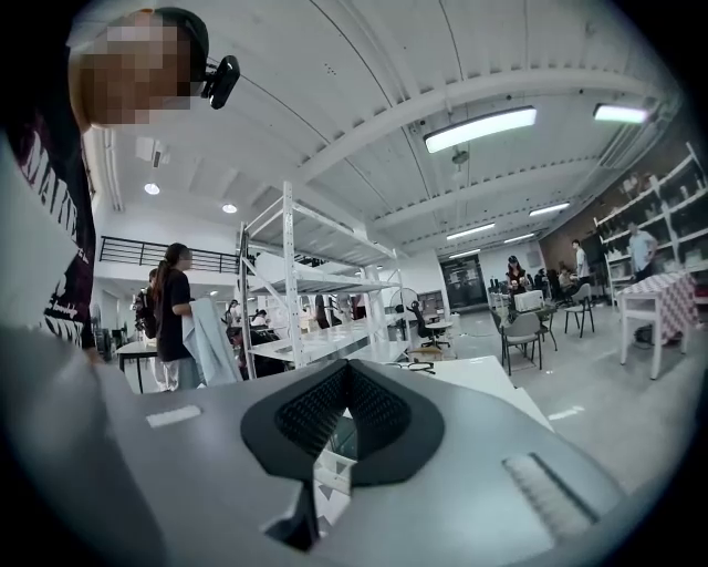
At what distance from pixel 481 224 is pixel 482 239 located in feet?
1.965

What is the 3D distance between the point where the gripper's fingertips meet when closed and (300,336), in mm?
727

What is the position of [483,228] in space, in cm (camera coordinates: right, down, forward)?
(300.2, -113.1, 315.9)

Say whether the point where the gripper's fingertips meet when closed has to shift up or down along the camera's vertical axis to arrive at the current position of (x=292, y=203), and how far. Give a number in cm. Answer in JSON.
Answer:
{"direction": "up", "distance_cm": 49.3}

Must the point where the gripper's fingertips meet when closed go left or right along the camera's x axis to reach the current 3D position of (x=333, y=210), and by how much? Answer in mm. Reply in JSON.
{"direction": "left", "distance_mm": 274}

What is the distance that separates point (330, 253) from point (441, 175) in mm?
2068

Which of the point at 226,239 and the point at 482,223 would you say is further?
the point at 226,239

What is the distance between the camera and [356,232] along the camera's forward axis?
3010mm

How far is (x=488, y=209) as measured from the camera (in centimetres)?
313.3

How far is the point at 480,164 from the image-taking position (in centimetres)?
183.5

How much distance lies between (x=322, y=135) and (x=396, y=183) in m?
1.324

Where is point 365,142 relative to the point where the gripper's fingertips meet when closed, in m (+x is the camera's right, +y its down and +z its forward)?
(0.134, -1.359, 1.238)

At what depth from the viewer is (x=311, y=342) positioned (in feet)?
3.311

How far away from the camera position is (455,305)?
4.634 meters

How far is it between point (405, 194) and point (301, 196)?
67.31 inches

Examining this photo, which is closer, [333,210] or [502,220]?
[333,210]

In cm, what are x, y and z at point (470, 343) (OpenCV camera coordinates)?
(243.1, 135.0, 289.0)

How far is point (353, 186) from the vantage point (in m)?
2.268

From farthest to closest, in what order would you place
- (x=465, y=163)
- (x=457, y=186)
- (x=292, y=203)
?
1. (x=457, y=186)
2. (x=465, y=163)
3. (x=292, y=203)

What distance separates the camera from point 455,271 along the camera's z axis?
15.341 ft

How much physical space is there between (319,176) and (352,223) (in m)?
1.024

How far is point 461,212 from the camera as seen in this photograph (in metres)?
3.240

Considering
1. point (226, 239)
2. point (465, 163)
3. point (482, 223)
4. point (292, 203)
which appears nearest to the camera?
point (292, 203)

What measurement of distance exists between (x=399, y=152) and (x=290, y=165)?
1.301m

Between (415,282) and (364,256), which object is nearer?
(364,256)

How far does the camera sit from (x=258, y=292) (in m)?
1.164

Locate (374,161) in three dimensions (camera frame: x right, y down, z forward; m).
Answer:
(0.274, -1.454, 1.821)
